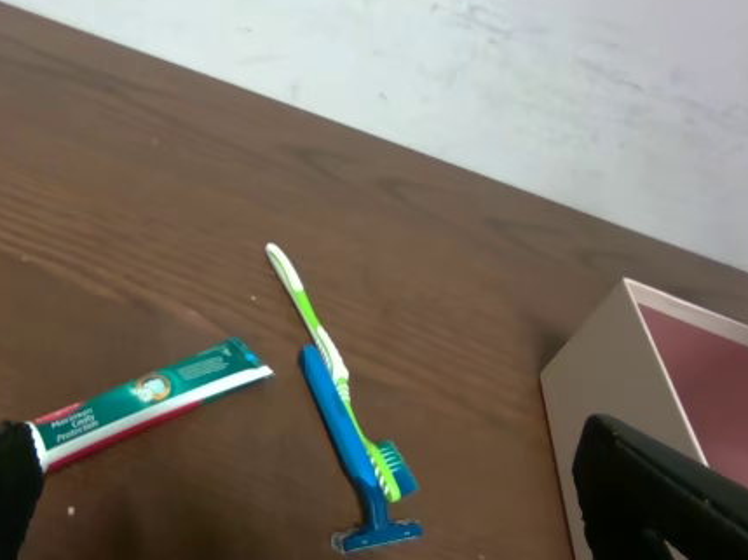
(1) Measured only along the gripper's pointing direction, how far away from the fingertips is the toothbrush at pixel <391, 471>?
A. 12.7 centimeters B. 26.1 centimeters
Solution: A
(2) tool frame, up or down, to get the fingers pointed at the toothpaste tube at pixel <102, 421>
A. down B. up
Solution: A
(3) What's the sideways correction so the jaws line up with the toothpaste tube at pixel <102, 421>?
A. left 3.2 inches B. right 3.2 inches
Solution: A
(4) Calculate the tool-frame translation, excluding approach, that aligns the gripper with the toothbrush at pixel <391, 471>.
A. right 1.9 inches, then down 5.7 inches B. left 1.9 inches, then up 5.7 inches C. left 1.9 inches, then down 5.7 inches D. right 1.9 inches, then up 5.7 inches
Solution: A
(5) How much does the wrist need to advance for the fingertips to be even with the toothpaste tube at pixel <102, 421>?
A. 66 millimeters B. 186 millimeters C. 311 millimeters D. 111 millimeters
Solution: D
